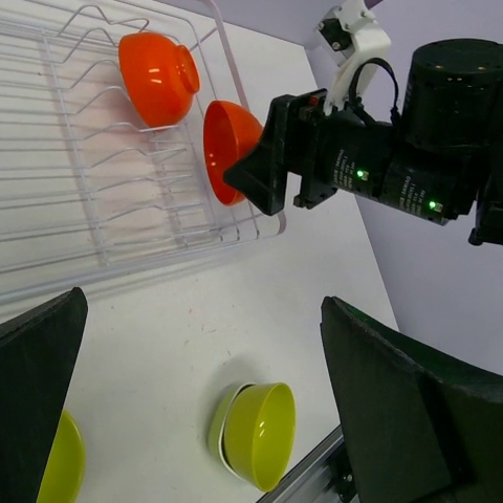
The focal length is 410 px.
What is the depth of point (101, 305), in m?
0.43
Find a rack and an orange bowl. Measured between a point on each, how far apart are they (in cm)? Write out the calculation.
Rack: pixel (29, 183), depth ≈ 41.3 cm
Orange bowl: pixel (158, 68), depth ≈ 43.0 cm
Gap across the image ≈ 17.8 cm
Depth gap = 43.0 - 41.3 = 1.7 cm
Total distance = √(gap across the image² + depth gap²) = √(17.8² + 1.7²) = 17.9 cm
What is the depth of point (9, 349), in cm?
9.7
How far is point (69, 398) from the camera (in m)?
0.39
